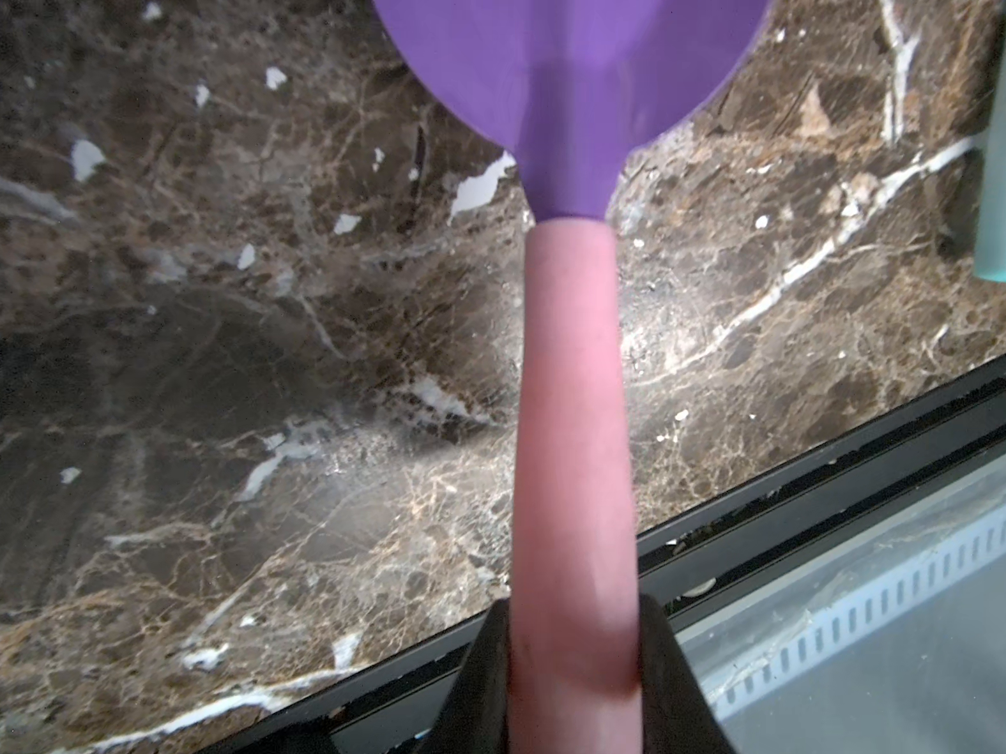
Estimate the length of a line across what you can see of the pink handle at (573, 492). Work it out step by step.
Actual span ≈ 2.0 cm
Endpoints: (515, 492), (632, 492)
Span in the image = 632 − 515 = 117 px
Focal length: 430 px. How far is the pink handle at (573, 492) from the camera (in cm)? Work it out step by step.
Distance = focal length × actual span ÷ span in the image = 430 × 2.0 ÷ 117 = 7.4 cm
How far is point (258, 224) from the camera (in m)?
0.11
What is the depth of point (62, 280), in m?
0.10
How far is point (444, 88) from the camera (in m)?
0.08
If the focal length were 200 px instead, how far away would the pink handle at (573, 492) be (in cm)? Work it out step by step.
Distance = focal length × actual span ÷ span in the image = 200 × 2.0 ÷ 117 = 3.4 cm
